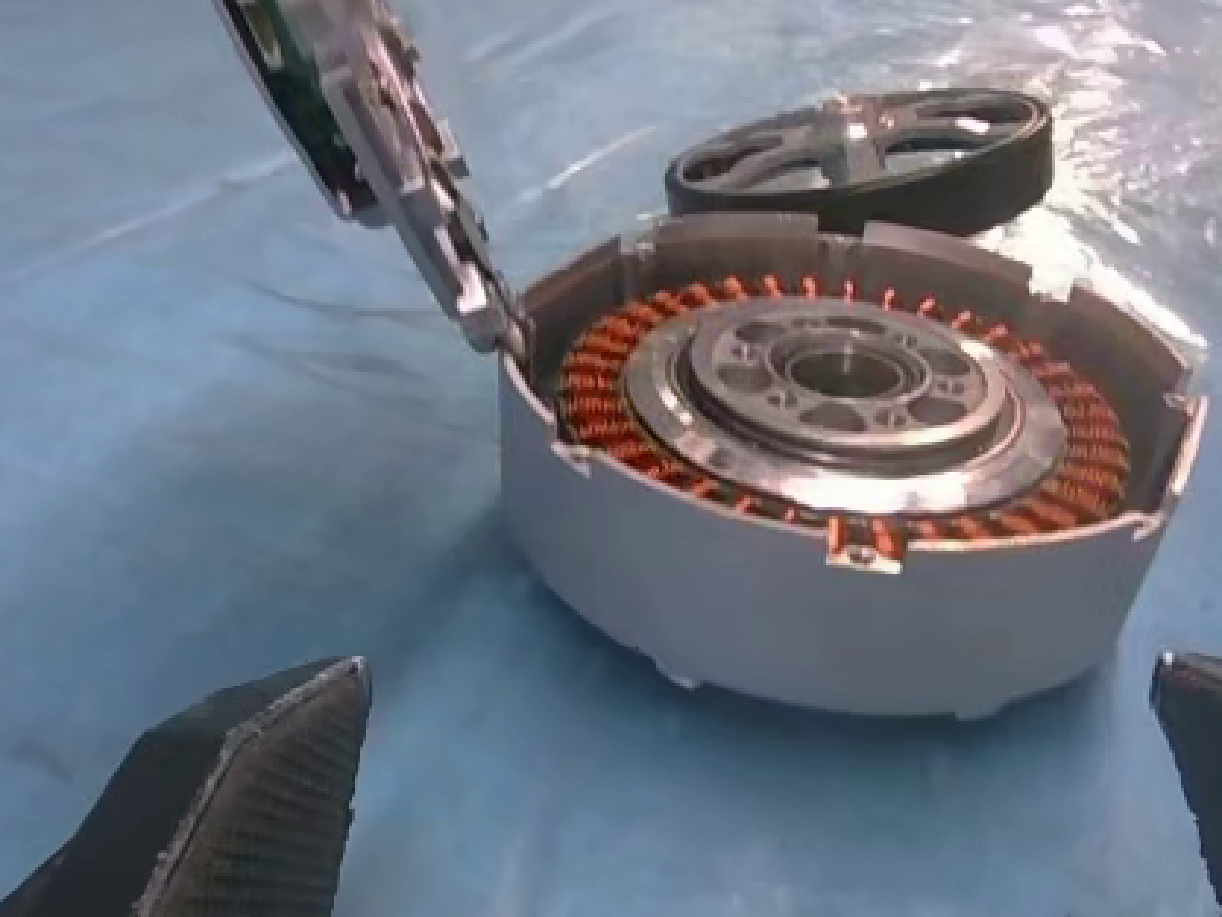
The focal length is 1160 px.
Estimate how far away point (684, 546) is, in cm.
12.5
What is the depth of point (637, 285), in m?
0.179
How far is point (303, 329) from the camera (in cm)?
22.0
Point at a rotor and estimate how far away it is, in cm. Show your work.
Position in the image: (863, 156)
Opposite edges: (672, 161), (1053, 161)
Apparent span = 1053 - 672 = 381 px
Real span ~ 8.1 cm
Depth = focal length * real span / apparent span = 1160 * 8.1 / 381 = 24.7 cm
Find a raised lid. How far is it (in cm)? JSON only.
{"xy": [332, 74], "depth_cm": 10.0}
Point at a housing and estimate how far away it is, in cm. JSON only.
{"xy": [842, 634], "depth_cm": 12.5}
